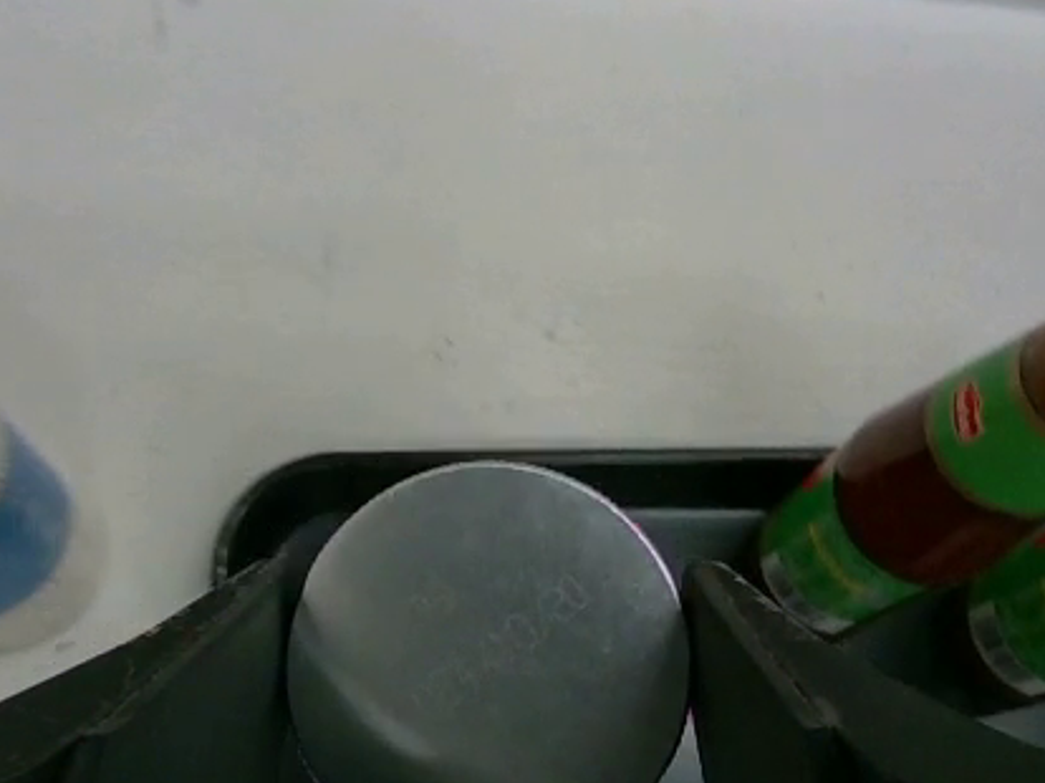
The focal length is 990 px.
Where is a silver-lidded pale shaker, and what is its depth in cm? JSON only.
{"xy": [485, 660], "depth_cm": 14.0}
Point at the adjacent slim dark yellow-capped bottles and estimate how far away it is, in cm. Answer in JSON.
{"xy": [995, 450], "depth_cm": 22.4}
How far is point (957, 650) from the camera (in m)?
0.352
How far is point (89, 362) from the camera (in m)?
0.362
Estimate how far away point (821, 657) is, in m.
0.103
